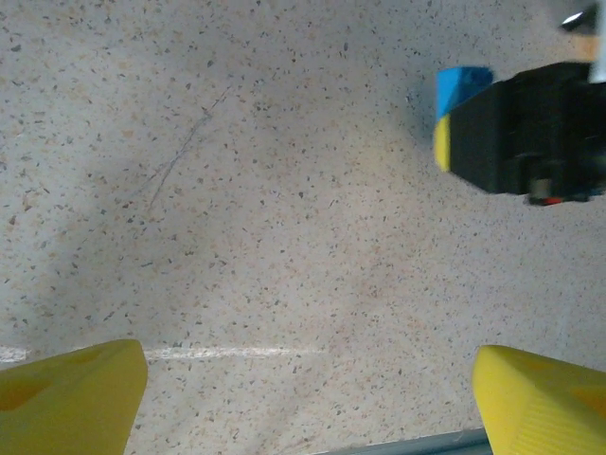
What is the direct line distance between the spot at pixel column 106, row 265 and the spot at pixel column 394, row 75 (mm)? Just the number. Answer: 230
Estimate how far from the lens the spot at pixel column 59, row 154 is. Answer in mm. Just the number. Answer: 186
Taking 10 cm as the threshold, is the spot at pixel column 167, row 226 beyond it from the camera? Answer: Yep.
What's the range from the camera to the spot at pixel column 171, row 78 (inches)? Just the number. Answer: 8.1
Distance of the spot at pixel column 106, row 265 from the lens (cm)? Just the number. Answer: 20.2
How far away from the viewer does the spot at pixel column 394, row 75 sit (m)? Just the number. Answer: 0.270
